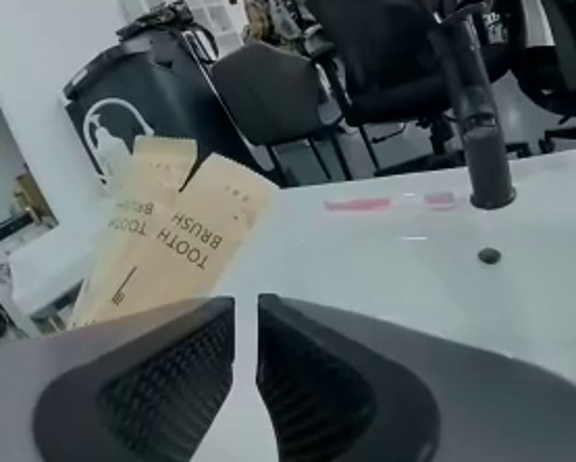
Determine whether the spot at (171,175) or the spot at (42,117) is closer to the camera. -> The spot at (171,175).
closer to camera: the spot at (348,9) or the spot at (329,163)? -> The spot at (348,9).
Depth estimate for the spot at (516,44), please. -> Approximately 66.4 centimeters.
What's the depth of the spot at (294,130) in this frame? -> Approximately 114.5 centimeters.
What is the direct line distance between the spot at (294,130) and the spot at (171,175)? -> Approximately 104.0 centimeters.
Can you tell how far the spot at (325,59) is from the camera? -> Approximately 91.4 centimeters.
